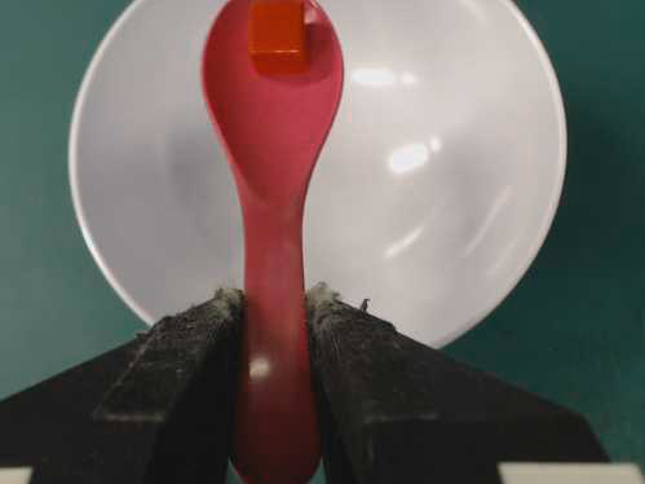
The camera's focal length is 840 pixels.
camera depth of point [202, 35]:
30.1 centimetres
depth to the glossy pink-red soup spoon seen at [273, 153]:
17.0 centimetres
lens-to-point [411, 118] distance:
32.0 centimetres
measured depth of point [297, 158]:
17.0 centimetres
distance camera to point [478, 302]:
24.8 centimetres
